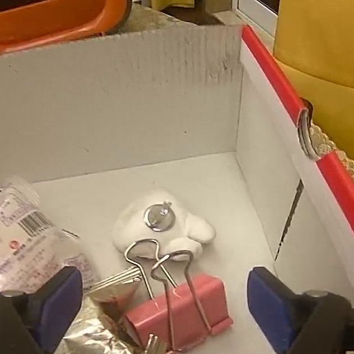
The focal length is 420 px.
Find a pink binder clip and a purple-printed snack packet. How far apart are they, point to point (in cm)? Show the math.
Pink binder clip: pixel (181, 314), depth ≈ 19.8 cm
Purple-printed snack packet: pixel (8, 249), depth ≈ 19.3 cm
Gap across the image ≈ 9.1 cm
Depth gap = 19.8 − 19.3 = 0.5 cm
Distance = √(gap across the image² + depth gap²) = √(9.1² + 0.5²) = 9.1 cm
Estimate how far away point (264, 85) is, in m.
0.216
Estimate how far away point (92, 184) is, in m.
0.295
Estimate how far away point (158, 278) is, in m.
0.233
